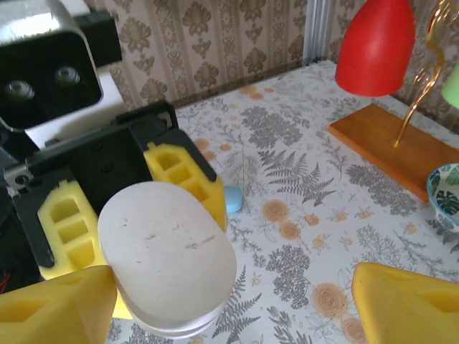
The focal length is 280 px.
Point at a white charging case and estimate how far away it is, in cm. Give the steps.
Pixel: (169, 254)
Edges: (133, 185), (205, 327)
Apparent span = sqrt((205 - 133)^2 + (327 - 185)^2) = 159 px
Real span ≈ 5.9 cm
Depth = focal length * real span / apparent span = 280 * 5.9 / 159 = 10.4 cm
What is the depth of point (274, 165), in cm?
50.6
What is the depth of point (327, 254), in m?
0.384
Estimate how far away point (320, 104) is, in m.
0.620
